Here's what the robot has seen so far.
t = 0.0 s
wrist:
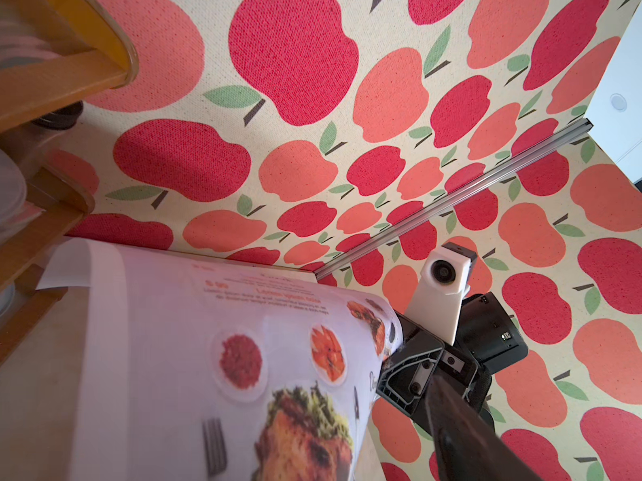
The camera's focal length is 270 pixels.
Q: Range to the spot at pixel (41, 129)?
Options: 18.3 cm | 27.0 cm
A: 18.3 cm
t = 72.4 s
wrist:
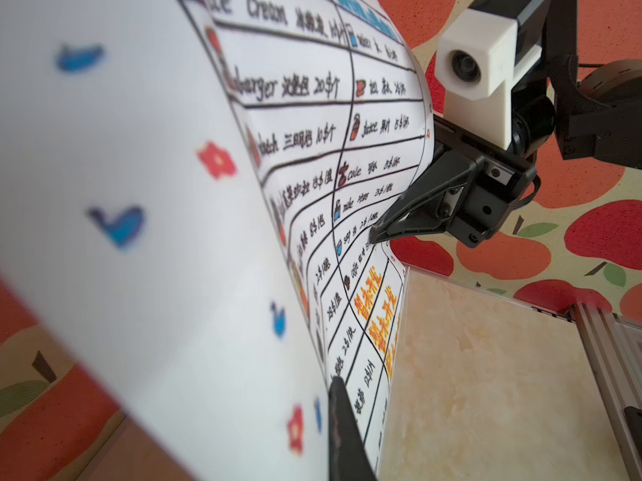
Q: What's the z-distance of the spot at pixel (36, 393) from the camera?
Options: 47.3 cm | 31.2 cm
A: 31.2 cm
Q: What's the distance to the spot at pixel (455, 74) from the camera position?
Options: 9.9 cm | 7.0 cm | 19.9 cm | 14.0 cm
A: 14.0 cm
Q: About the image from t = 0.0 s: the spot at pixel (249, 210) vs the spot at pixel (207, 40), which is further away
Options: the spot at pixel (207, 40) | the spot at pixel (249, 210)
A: the spot at pixel (249, 210)
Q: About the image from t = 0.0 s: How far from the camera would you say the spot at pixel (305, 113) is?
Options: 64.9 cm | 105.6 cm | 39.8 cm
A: 39.8 cm
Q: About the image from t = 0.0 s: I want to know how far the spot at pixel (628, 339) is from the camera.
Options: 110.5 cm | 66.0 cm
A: 66.0 cm
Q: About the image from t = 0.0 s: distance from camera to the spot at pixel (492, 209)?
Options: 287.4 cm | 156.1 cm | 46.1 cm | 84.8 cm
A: 84.8 cm
